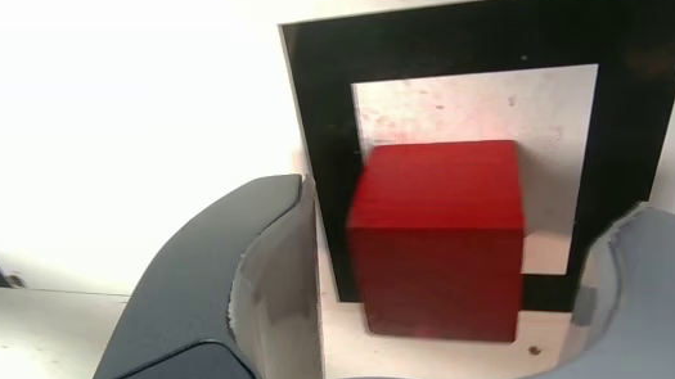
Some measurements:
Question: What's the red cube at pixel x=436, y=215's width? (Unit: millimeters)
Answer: Approx. 40 mm

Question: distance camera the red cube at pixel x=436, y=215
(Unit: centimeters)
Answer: Approx. 11.8 cm

